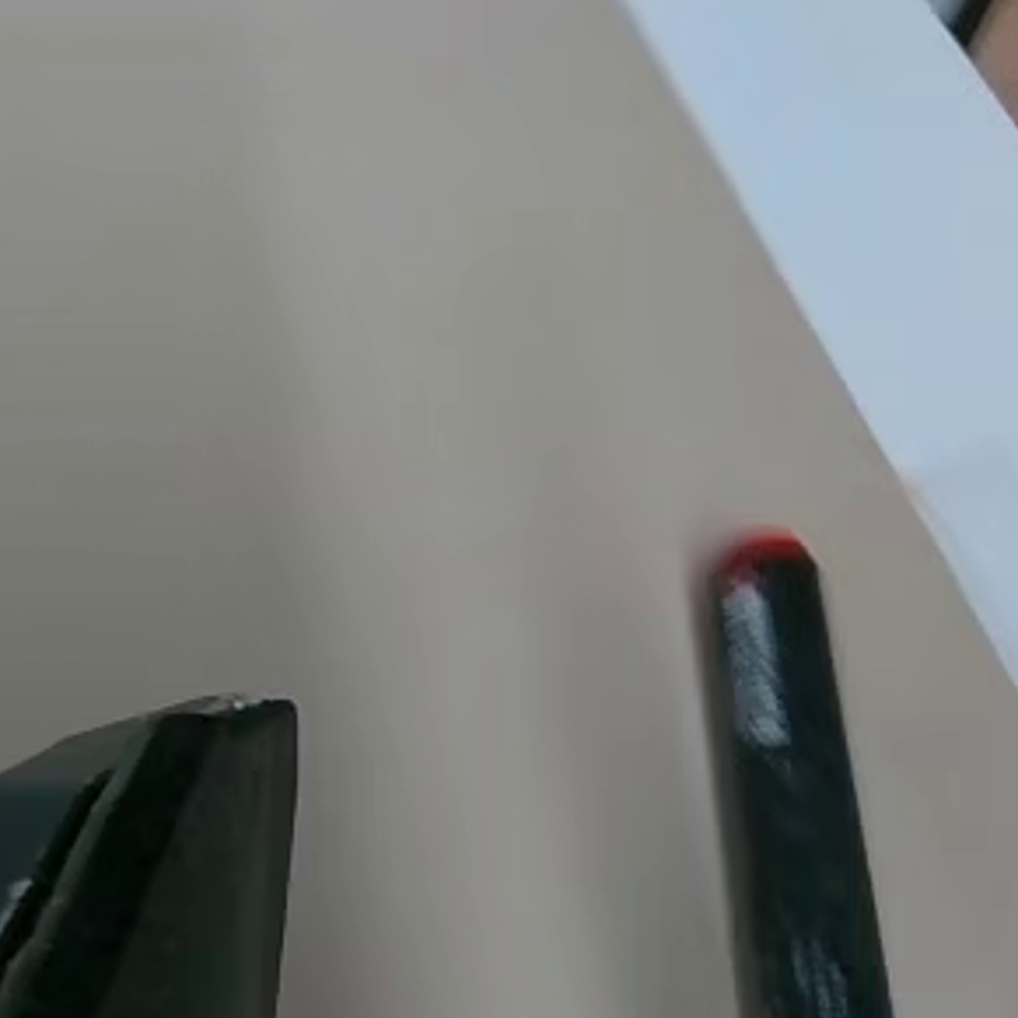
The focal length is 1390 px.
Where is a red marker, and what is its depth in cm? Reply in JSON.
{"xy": [816, 1009], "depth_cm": 17.9}
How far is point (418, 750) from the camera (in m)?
0.200
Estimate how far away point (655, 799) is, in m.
0.207
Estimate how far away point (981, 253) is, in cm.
31.2
